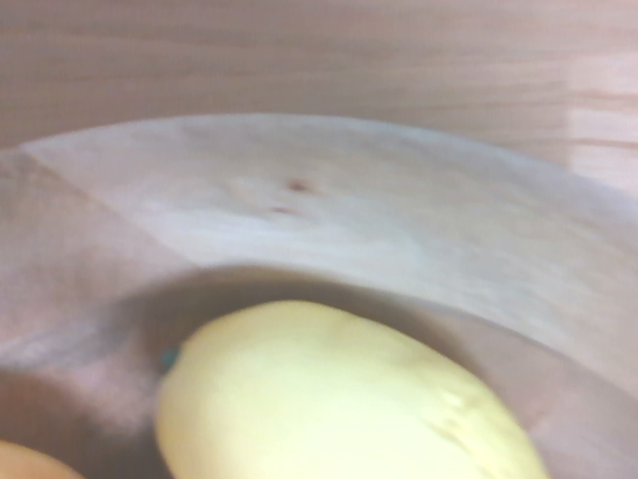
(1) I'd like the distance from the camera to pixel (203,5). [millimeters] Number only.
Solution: 188
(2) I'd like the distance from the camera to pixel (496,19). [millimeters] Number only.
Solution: 184
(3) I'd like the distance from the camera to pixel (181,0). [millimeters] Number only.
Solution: 189
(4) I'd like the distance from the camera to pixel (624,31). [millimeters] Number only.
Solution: 182
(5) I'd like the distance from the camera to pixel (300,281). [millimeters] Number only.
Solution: 180
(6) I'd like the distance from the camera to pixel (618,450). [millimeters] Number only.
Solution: 177
